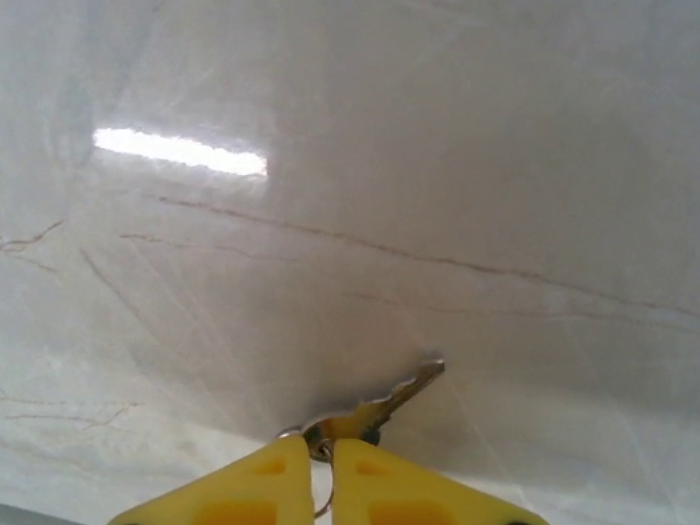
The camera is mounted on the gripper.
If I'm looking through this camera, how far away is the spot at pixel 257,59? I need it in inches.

2.5 in

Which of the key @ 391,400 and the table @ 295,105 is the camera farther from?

the key

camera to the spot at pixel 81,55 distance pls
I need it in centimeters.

6.6 cm

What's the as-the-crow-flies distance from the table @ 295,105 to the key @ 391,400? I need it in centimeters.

5.0 cm

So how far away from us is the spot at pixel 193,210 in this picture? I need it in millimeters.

76 mm

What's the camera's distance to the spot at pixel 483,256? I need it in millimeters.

74 mm

